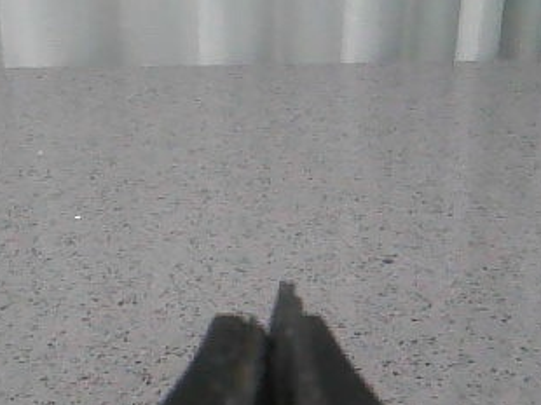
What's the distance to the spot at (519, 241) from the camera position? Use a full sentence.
As far as I can tell, the spot at (519, 241) is 498 millimeters from the camera.

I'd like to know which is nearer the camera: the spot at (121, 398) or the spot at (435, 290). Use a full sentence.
Checking the spot at (121, 398) against the spot at (435, 290), the one with less depth is the spot at (121, 398).

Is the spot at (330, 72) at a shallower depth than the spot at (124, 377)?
no

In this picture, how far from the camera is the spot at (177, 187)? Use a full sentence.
From the lens, the spot at (177, 187) is about 561 millimeters away.

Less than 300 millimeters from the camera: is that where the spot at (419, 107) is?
no

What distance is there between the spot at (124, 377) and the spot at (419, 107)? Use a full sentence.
The direct distance between the spot at (124, 377) and the spot at (419, 107) works out to 382 millimeters.

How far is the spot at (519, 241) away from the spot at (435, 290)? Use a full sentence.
The vector from the spot at (519, 241) to the spot at (435, 290) has a length of 77 millimeters.

